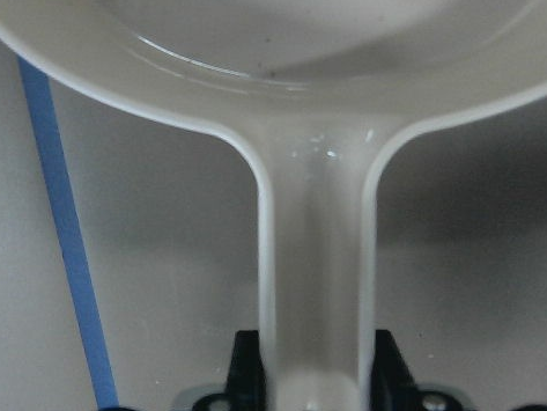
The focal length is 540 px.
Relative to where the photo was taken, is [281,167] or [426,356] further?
[426,356]

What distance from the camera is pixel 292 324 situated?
0.492ft

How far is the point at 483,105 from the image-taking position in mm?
141

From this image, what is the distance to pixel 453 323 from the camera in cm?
22.0

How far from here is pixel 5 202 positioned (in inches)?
8.35

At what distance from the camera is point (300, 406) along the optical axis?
0.151 metres

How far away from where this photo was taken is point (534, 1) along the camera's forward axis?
0.600 feet

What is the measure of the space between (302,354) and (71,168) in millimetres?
117

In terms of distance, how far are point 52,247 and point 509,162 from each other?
0.590ft

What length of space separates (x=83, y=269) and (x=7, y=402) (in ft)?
0.247

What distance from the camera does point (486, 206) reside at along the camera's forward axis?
20.7 centimetres

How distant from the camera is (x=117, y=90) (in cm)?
14.3

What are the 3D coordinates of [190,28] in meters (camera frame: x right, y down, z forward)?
(-0.029, -0.061, 0.189)

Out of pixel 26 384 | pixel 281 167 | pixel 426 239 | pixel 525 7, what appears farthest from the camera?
pixel 26 384

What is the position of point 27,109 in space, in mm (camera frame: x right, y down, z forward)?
(-91, -36, 202)

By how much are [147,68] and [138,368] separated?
125mm

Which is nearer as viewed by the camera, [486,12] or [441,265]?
[486,12]

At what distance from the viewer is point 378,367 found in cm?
13.5

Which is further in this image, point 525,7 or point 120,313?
point 120,313

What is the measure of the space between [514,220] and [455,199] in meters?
0.025

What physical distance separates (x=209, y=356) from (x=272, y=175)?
11.2 centimetres

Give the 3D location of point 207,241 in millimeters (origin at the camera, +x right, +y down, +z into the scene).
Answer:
(-26, 14, 213)

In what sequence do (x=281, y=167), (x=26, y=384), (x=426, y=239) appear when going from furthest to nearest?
1. (x=26, y=384)
2. (x=426, y=239)
3. (x=281, y=167)
